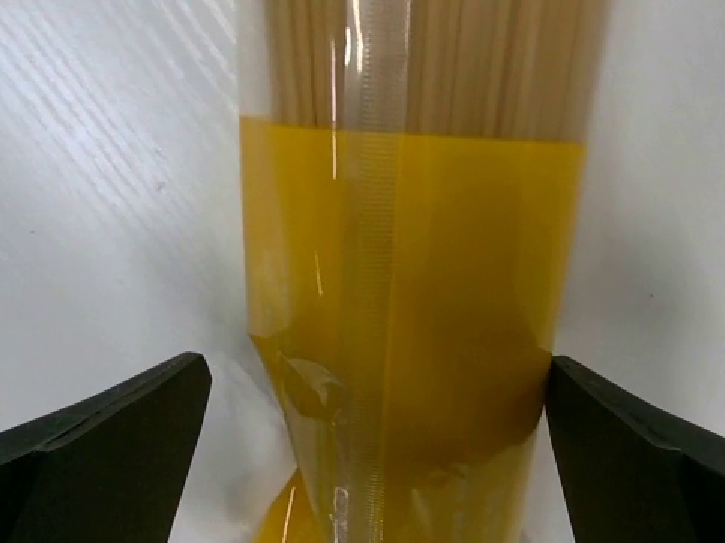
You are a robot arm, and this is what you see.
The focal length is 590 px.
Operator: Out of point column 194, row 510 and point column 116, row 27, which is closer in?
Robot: Point column 116, row 27.
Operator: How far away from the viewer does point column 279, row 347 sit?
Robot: 13.9 cm.
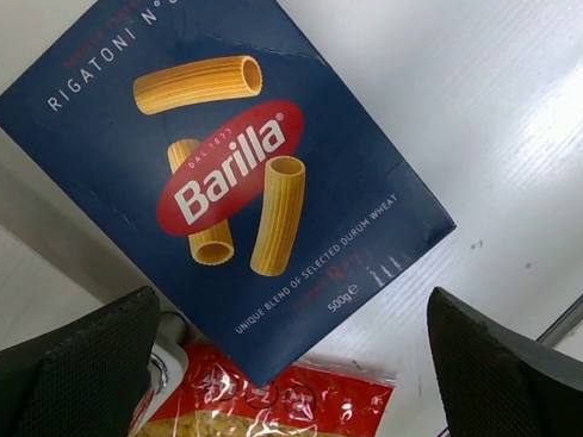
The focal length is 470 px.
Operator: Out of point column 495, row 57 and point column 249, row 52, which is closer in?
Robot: Point column 249, row 52.
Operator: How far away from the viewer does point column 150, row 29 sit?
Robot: 22.3 cm.
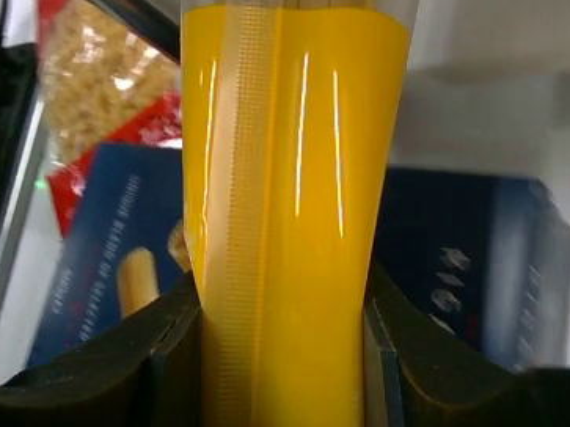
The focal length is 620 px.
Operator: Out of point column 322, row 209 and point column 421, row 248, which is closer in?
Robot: Point column 322, row 209.
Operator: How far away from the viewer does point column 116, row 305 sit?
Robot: 24.6 cm.
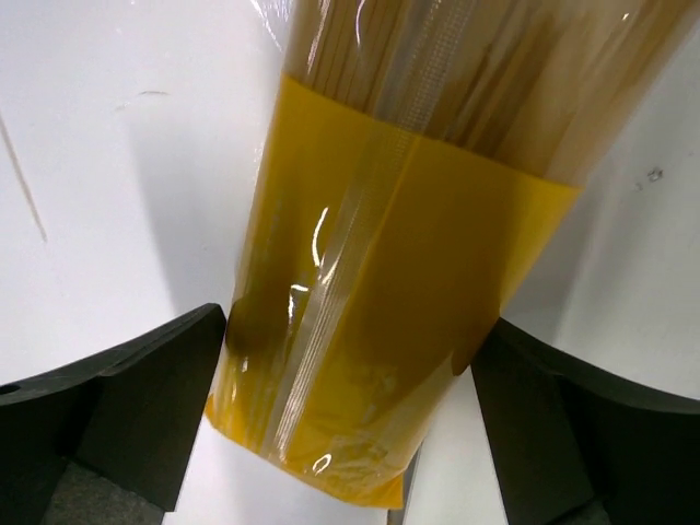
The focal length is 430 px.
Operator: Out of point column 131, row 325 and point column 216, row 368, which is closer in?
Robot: Point column 216, row 368.
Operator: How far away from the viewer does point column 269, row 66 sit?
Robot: 11.8 cm.
